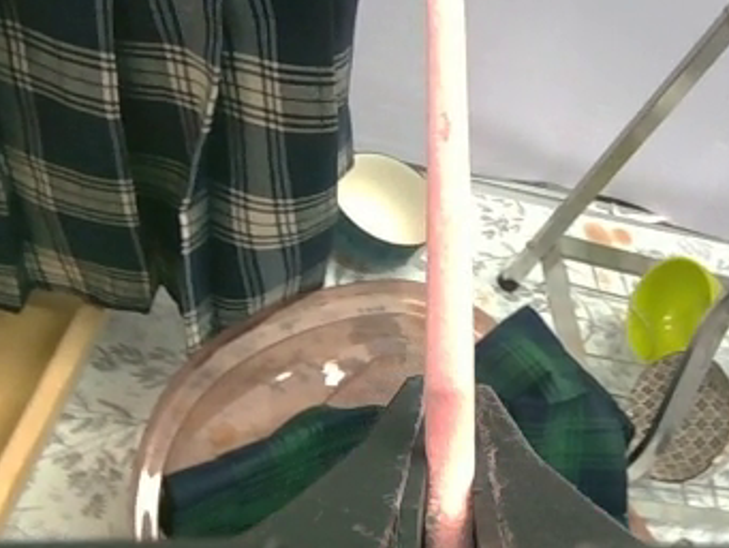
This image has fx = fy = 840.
Query: From where this photo was taken, how far away is the spot at (370,452)?
A) 5.6 cm
B) 20.1 cm
C) 38.1 cm
D) 10.6 cm
Result: D
Query: How far from the camera would you say the spot at (484,206) is?
A) 177.0 cm
B) 49.3 cm
C) 93.4 cm
D) 26.0 cm
Result: C
Query: Say how far the spot at (700,185) is from the spot at (437,180).
A) 101.1 cm
B) 47.2 cm
Result: A
Query: How far into the scene is the spot at (437,180), counting from the camera?
A) 6.9 cm
B) 12.1 cm
C) 2.3 cm
D) 4.0 cm
Result: B
Query: I need to know: is the spot at (28,431) over 130 cm from the camera?
A) Yes
B) No
Result: B
